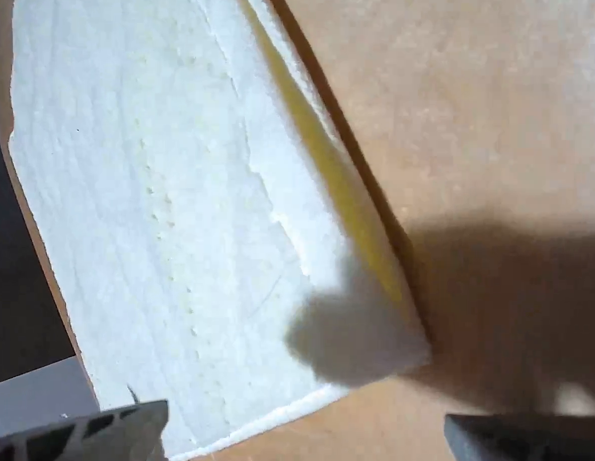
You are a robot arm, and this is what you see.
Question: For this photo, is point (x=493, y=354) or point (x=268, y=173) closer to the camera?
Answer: The nearer one is point (x=493, y=354).

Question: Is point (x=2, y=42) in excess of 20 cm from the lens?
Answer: yep

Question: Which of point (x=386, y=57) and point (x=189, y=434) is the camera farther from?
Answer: That's point (x=189, y=434).

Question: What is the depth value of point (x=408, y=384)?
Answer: 11.7 cm.

